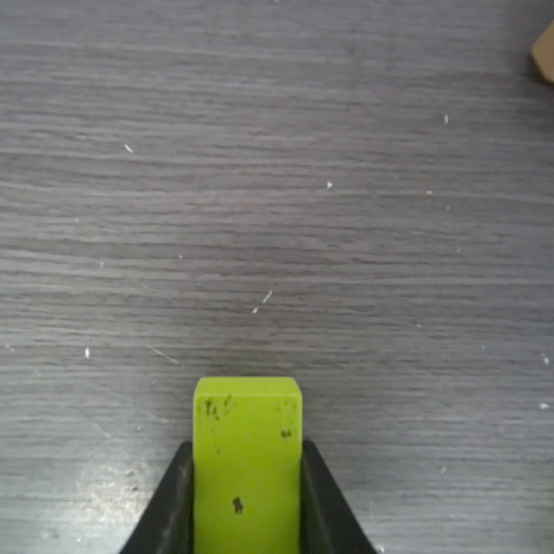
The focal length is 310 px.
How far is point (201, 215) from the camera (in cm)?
10.0
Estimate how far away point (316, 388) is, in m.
0.10
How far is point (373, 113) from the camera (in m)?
0.10
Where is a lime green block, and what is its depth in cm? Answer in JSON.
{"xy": [247, 410], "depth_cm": 8.2}
